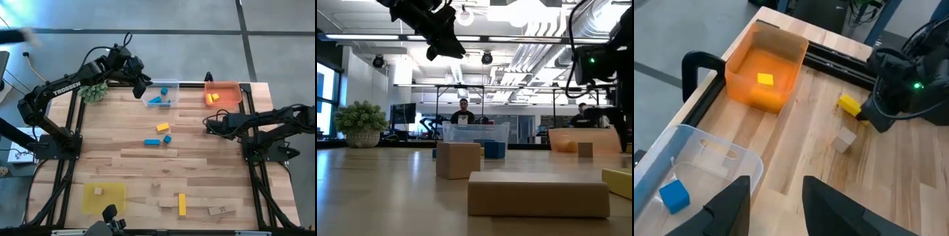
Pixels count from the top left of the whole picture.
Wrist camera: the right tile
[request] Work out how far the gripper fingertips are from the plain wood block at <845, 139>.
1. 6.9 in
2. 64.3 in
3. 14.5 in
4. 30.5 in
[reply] 3.
